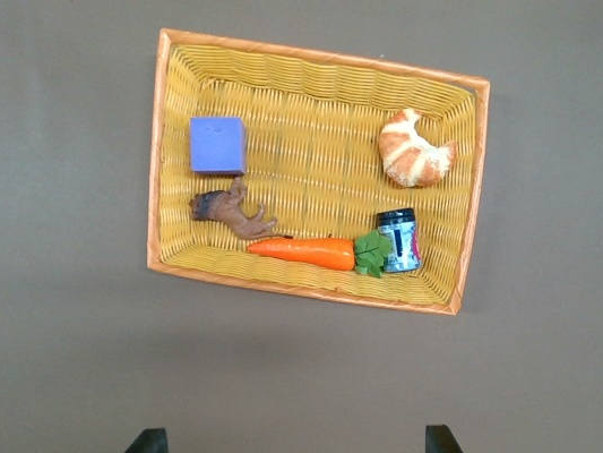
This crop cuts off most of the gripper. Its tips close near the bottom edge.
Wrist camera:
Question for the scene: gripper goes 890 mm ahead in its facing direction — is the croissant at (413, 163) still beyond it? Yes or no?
no
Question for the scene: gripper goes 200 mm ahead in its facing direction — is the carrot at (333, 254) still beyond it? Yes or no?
yes
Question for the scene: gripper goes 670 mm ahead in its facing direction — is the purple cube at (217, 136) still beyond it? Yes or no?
no
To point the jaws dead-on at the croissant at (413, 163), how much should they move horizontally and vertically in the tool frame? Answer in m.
right 0.120 m, up 0.150 m
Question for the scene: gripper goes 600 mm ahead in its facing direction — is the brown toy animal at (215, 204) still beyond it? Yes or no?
no
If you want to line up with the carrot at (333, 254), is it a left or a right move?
right
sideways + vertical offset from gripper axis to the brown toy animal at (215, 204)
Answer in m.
left 0.128 m, up 0.101 m
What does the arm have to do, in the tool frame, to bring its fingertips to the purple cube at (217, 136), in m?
left 0.115 m, up 0.180 m, forward 0.379 m
